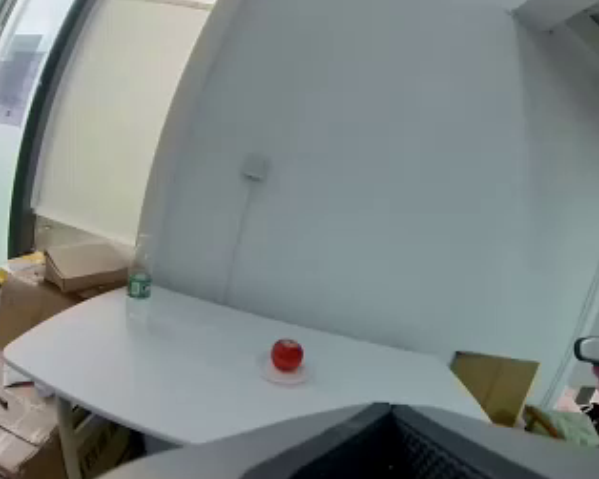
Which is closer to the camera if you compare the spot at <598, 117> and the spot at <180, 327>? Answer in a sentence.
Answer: Of the spot at <598, 117> and the spot at <180, 327>, nearest the camera position is the spot at <180, 327>.
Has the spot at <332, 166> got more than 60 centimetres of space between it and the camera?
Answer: yes
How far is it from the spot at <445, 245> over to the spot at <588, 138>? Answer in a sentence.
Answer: Taking depth into account, the spot at <445, 245> and the spot at <588, 138> are 108.5 centimetres apart.
